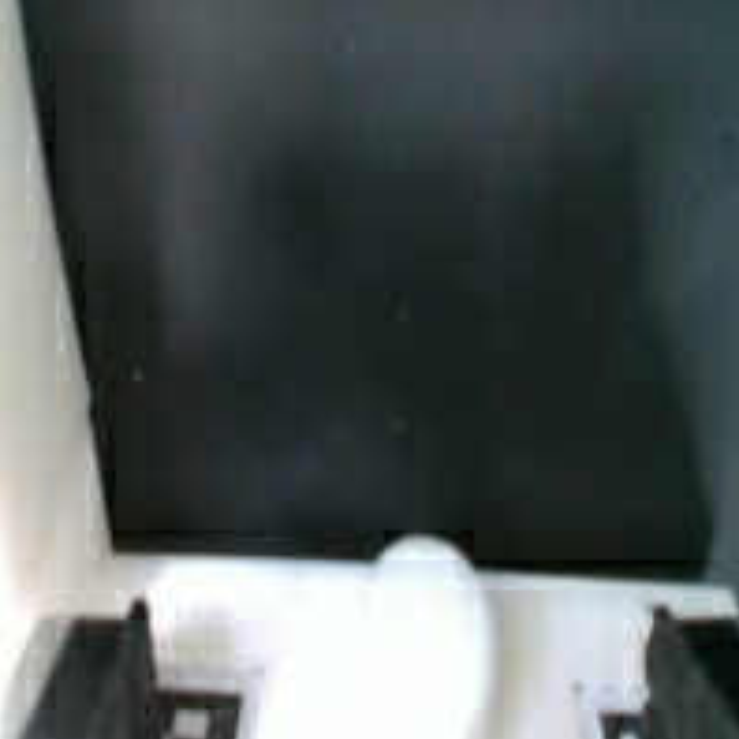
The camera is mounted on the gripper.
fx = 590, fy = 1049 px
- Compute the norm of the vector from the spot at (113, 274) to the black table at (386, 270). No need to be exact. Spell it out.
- four centimetres
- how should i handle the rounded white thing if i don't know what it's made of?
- gently, with a light grip
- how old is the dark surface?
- can't tell from a photo
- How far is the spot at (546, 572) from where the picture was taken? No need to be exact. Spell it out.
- ten centimetres
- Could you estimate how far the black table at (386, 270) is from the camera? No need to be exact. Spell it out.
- nine centimetres
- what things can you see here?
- a dark flat surface, a rounded white object, pale panels, dark gripper parts
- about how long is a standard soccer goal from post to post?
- a full-size soccer goal is about 7.3 metres wide between the posts.
